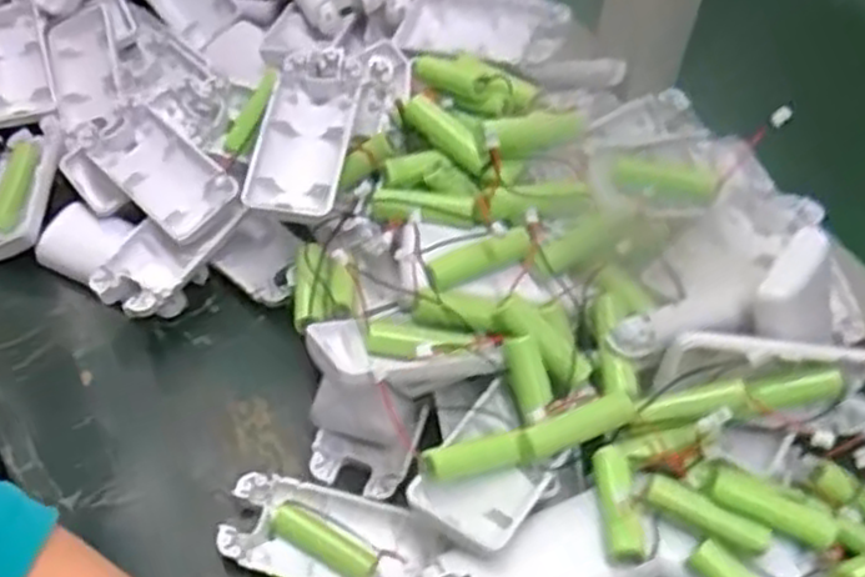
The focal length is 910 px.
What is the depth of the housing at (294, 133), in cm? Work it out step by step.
Endpoints: (329, 47), (285, 217)
Actual span ≈ 8.7 cm
Span in the image = √((329 − 285)² + (217 − 47)²) = 176 px
Depth = focal length × actual span ÷ span in the image = 910 × 8.7 ÷ 176 = 45.0 cm
